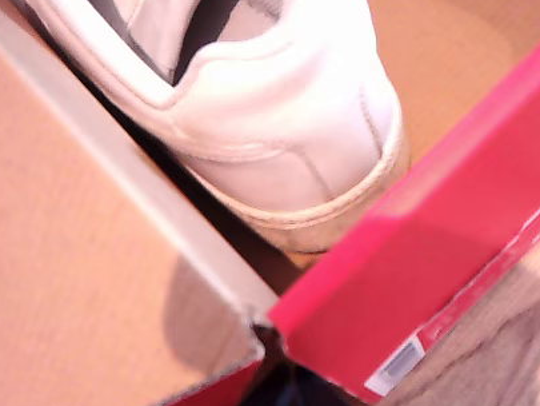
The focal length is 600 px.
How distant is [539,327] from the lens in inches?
7.75

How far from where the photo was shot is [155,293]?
11.3 centimetres

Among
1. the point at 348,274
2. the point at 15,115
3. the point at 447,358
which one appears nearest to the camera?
the point at 348,274

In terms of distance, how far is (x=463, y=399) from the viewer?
195mm

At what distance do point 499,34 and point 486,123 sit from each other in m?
0.159

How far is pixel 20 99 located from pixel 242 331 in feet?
0.253

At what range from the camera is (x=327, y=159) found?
16.3 centimetres

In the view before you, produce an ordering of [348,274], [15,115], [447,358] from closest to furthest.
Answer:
1. [348,274]
2. [15,115]
3. [447,358]

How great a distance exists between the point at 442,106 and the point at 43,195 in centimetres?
16.0

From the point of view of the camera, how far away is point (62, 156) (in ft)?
0.424

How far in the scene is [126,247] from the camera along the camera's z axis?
118mm

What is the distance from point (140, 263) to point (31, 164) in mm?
40

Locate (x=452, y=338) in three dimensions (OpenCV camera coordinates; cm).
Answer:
(6.3, 4.7, 20.4)

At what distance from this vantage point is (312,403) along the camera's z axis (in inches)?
4.19

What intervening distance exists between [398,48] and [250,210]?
0.115m

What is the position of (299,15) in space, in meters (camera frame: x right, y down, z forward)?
(0.007, -0.042, 0.140)

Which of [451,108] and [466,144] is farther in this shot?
[451,108]

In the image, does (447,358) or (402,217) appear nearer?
(402,217)

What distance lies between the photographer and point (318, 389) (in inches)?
4.45

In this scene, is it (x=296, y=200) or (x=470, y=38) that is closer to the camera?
(x=296, y=200)

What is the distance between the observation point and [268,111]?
5.83 inches

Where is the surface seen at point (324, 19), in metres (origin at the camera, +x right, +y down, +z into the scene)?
(0.012, -0.041, 0.140)

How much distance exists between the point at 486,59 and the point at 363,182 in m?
0.097
